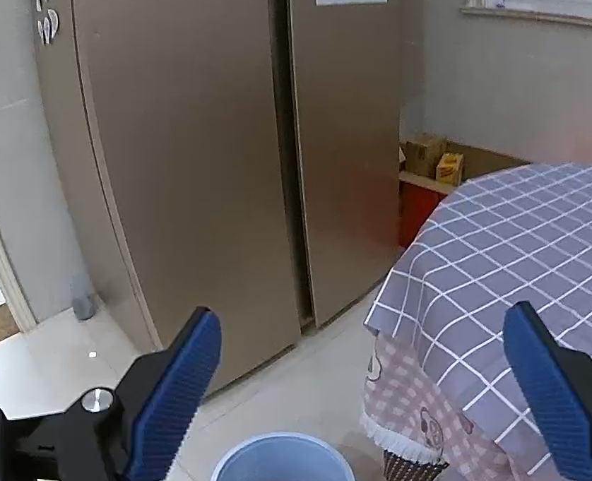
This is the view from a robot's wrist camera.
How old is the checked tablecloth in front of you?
Can't tell from the photo.
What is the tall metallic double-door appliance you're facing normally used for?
It is normally used for keeping food and drinks cold.
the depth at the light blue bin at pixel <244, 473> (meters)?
The camera is 0.731 m from the light blue bin at pixel <244, 473>.
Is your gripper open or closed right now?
Your gripper is open, with its two fingers spread wide apart.
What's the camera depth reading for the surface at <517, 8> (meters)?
The camera is 1.162 m from the surface at <517, 8>.
